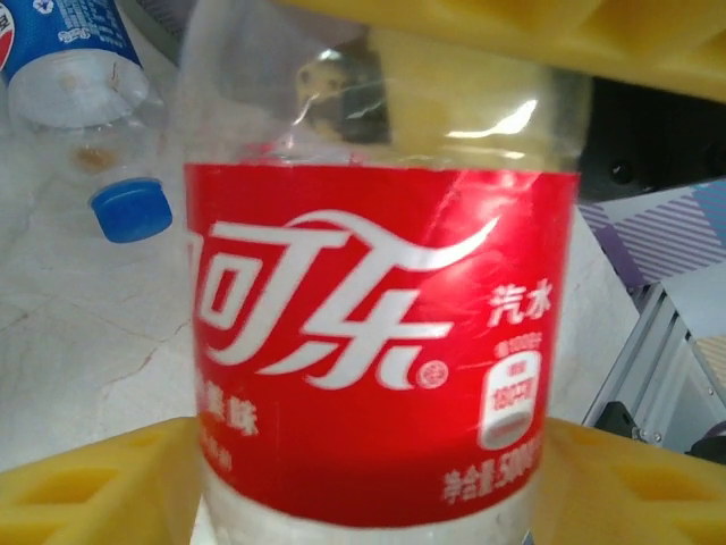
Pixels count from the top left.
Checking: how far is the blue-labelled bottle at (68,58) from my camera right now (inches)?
I'd say 7.1 in.
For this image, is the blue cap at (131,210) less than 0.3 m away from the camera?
Yes
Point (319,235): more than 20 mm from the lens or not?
Yes
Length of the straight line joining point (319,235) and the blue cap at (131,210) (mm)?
Estimated: 167 mm.
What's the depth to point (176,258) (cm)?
It's about 23.6 cm away.
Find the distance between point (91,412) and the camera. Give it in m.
Approximately 0.195 m.
